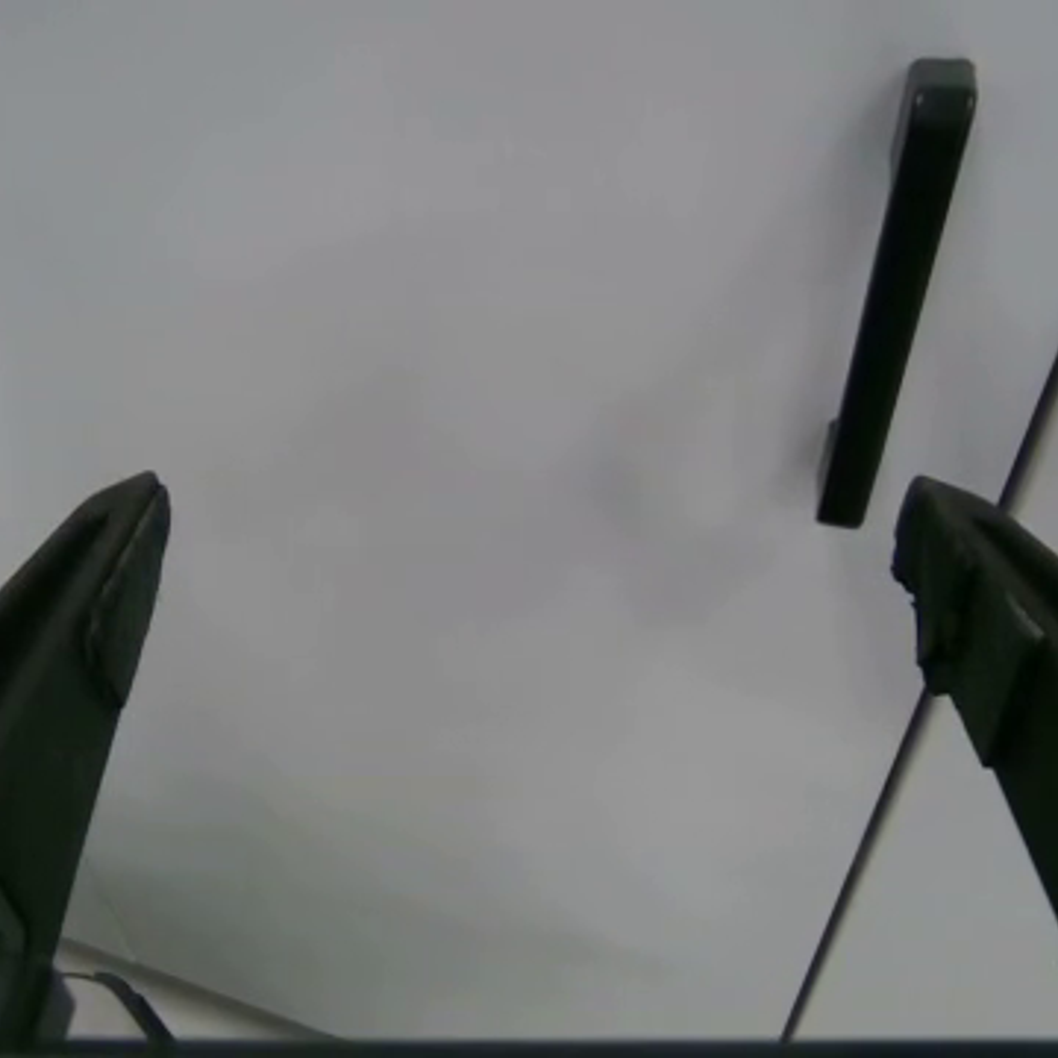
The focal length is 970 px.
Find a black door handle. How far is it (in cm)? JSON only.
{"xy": [941, 86], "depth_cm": 15.5}
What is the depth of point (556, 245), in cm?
21.2
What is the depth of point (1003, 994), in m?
0.317
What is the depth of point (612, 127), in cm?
19.3
